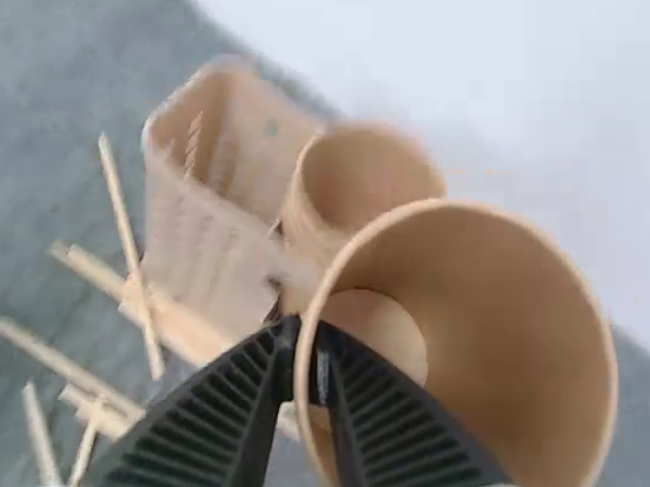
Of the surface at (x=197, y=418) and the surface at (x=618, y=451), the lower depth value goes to the surface at (x=197, y=418).
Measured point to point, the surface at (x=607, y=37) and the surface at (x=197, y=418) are 373 millimeters apart.
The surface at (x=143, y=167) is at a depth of 440 millimeters.
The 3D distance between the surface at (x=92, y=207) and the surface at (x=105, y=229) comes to 22 millimeters.
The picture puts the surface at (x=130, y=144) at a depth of 447 millimeters.
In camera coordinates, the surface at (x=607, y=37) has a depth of 354 millimeters.
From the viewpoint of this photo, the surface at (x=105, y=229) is 404 millimeters away.
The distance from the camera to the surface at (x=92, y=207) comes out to 410 millimeters.
